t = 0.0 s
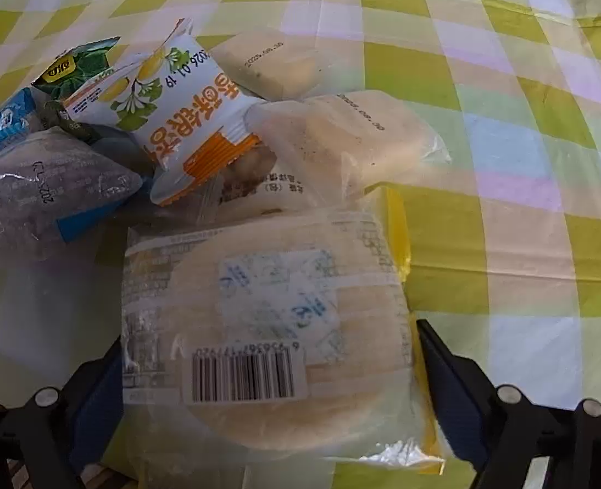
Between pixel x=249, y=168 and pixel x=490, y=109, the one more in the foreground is pixel x=249, y=168.
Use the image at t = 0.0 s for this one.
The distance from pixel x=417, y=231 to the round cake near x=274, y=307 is eight centimetres.
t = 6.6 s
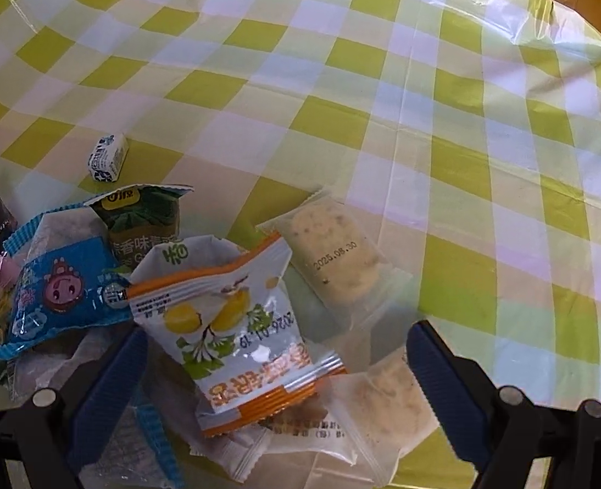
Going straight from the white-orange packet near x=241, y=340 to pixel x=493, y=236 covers twenty centimetres.
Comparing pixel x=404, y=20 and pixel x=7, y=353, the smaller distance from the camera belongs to pixel x=7, y=353.
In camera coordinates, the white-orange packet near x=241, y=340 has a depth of ten centimetres.
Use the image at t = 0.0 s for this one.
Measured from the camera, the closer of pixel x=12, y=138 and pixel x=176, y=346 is pixel x=176, y=346.
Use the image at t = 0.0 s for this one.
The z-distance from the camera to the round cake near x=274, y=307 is eight centimetres.
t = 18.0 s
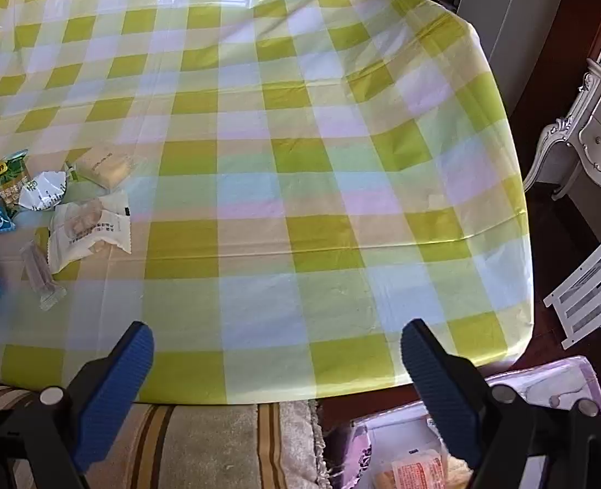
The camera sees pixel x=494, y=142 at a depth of twenty-eight centimetres.
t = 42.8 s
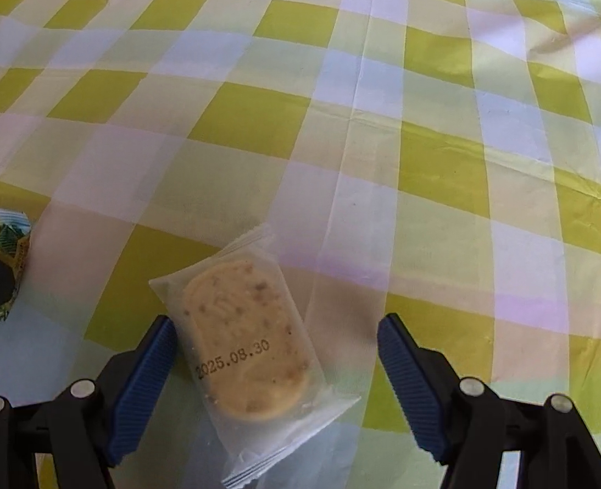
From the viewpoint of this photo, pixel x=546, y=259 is fifteen centimetres away.
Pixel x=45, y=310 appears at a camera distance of eleven centimetres.
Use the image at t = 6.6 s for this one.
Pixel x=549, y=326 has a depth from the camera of eighteen centimetres.
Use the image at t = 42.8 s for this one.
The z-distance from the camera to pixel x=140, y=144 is sixteen centimetres.
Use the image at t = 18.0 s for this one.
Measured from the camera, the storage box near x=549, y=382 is thirty-one centimetres away.
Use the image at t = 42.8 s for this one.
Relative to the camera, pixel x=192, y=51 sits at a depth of twenty centimetres.
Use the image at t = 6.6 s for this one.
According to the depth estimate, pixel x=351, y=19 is thirty-two centimetres from the camera.
